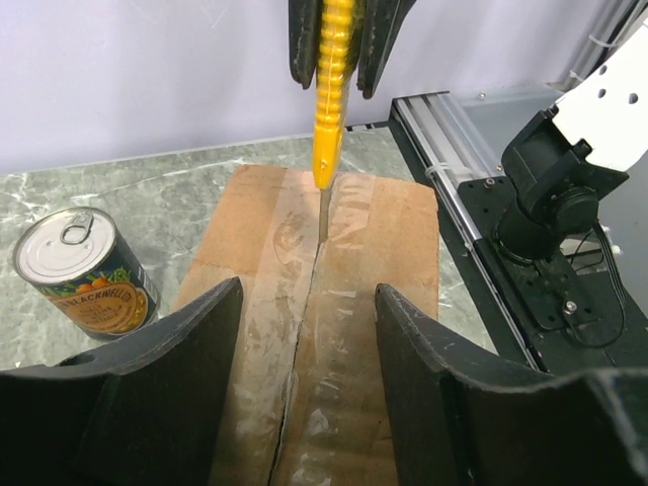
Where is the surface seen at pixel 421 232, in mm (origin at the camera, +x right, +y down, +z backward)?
(43, -6, -173)

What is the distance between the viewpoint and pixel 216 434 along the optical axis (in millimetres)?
118

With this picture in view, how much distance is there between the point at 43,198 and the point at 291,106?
1.109ft

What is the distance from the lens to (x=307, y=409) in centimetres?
12.7

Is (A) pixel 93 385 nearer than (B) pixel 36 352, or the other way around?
(A) pixel 93 385

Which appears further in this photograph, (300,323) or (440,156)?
(440,156)

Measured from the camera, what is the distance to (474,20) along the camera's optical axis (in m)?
0.530

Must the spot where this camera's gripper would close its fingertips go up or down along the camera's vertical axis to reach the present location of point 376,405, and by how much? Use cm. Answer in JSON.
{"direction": "down", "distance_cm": 3.4}

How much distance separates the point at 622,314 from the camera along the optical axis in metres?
0.384

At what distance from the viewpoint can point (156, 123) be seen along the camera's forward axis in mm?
538

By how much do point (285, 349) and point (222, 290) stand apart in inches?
1.20

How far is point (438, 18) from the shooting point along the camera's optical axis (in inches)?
20.38

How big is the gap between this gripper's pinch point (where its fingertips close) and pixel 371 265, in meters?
0.030

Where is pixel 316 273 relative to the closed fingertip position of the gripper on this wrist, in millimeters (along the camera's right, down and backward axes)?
(3, -6, -9)

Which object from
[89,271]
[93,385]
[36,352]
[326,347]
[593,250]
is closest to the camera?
[93,385]

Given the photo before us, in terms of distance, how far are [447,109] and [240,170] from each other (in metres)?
0.481

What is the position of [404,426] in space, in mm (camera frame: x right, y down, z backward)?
(20, 44, -96)

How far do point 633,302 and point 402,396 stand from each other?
41.7cm

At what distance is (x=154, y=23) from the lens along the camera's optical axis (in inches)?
17.58

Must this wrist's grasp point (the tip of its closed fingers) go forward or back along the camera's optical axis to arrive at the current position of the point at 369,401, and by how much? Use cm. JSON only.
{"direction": "back", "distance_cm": 2.0}

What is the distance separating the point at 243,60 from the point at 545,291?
44.1 cm

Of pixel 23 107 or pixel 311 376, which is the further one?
pixel 23 107

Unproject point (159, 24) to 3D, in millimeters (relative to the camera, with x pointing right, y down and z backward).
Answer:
(-187, -252, -448)

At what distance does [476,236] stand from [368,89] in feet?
1.206

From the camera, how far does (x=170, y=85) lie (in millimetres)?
503

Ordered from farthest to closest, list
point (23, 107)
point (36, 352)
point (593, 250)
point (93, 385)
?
point (23, 107) > point (593, 250) > point (36, 352) > point (93, 385)

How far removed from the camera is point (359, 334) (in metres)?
0.143
